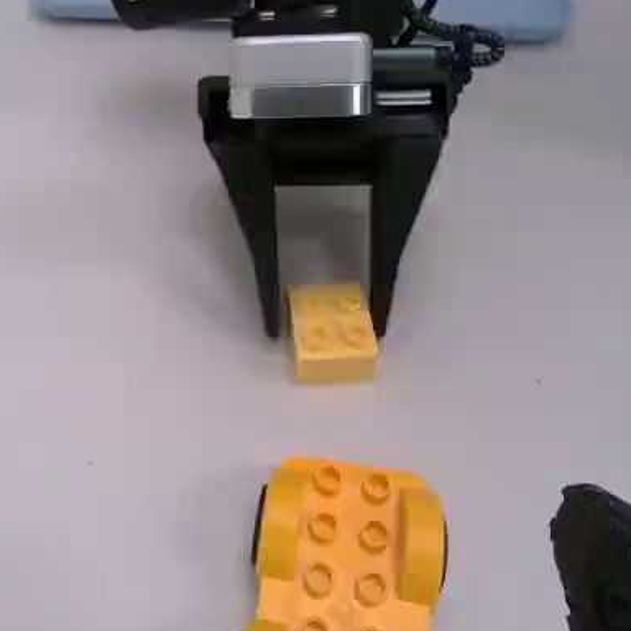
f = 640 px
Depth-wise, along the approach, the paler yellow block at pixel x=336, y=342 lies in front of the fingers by 15.1 centimetres.
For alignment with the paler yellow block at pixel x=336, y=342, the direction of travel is right.
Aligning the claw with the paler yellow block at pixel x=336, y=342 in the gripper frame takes 3.7 centimetres right and 5.9 centimetres down.
